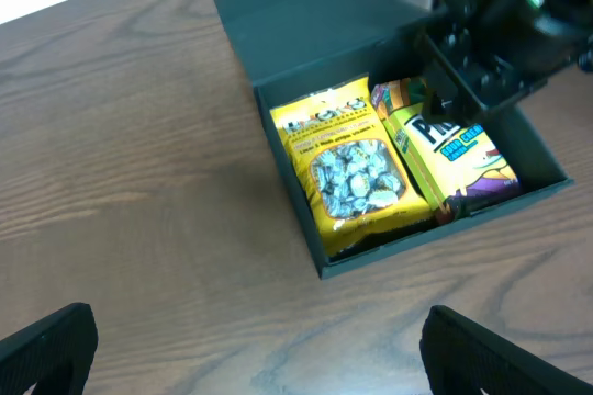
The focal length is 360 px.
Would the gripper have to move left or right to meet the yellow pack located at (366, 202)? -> right
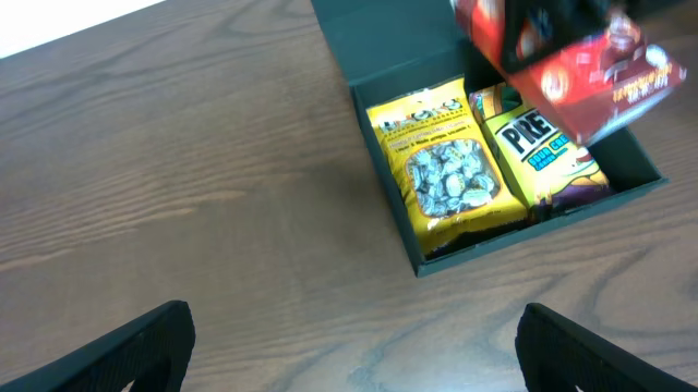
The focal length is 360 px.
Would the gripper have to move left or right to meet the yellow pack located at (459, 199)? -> right
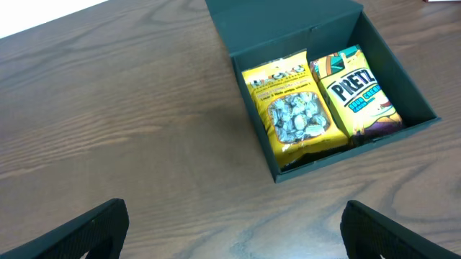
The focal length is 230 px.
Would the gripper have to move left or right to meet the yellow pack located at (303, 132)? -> right
